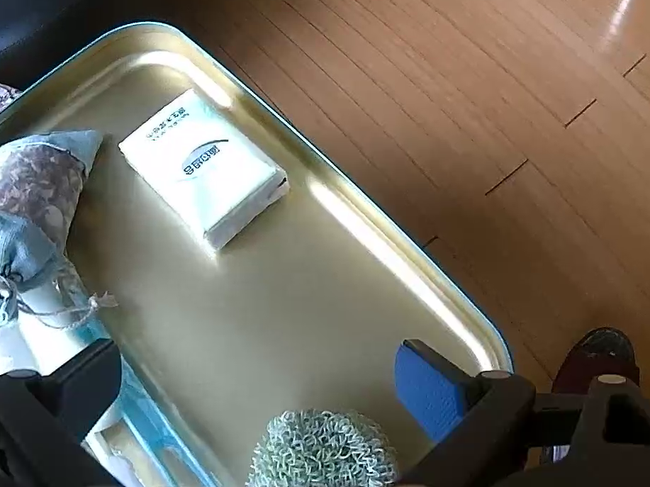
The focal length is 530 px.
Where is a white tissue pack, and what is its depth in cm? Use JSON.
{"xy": [213, 178], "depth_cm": 24.0}
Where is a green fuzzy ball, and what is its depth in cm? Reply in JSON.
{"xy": [308, 450], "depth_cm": 17.4}
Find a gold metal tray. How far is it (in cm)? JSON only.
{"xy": [300, 315], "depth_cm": 23.5}
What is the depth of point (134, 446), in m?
0.21
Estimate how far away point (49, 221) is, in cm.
22.9
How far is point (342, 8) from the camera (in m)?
0.78
